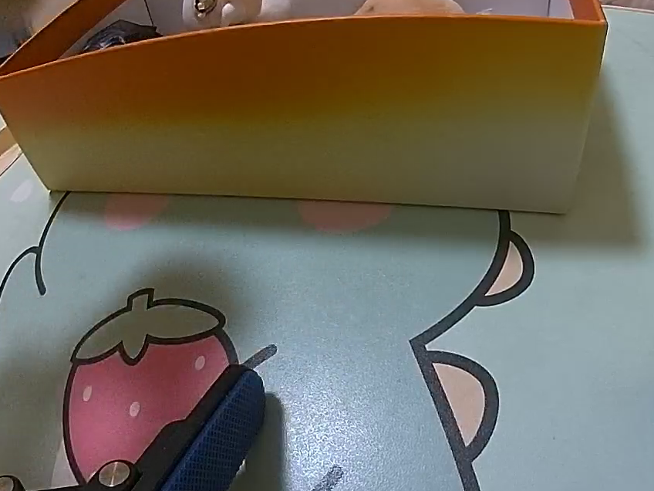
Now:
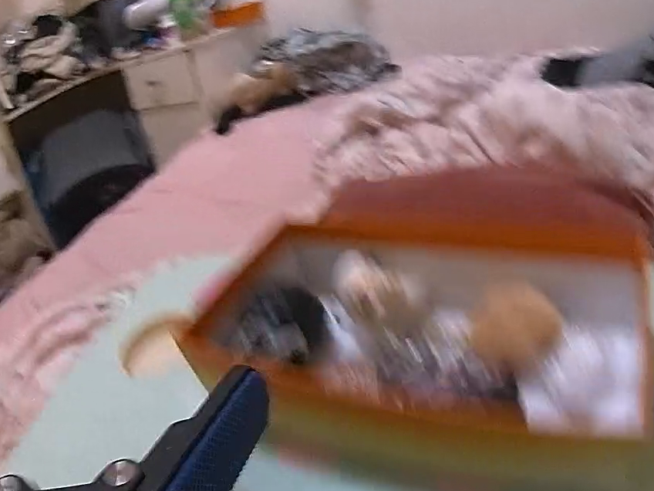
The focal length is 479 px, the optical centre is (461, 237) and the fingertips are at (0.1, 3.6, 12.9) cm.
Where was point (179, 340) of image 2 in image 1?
out of view
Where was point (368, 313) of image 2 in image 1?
[212, 10]
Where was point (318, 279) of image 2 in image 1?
[166, 18]
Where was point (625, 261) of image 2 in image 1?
out of view
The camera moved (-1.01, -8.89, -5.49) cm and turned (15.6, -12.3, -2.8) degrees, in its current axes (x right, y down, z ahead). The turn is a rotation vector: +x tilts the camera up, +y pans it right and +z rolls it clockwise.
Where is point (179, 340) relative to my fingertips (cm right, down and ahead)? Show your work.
Match in image 1: out of view, so can't triangulate
Depth by eye: about 22.6 cm
Right of the camera: about -15.5 cm
Down from the camera: about 5.7 cm
From the fingertips = (right, down, depth) - fingertips = (-15.5, 5.7, 22.6) - (0.1, 3.6, 12.9) = (-15.6, 2.1, 9.7) cm
Between the fingers? no
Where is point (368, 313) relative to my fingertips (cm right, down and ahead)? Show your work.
Match in image 1: (212, 10)
Lens distortion: too large to triangulate
Depth by eye: about 29.8 cm
Right of the camera: about -5.9 cm
Down from the camera: about 4.9 cm
From the fingertips = (right, down, depth) - fingertips = (-5.9, 4.9, 29.8) - (0.1, 3.6, 12.9) = (-6.0, 1.3, 16.9) cm
Between the fingers? no
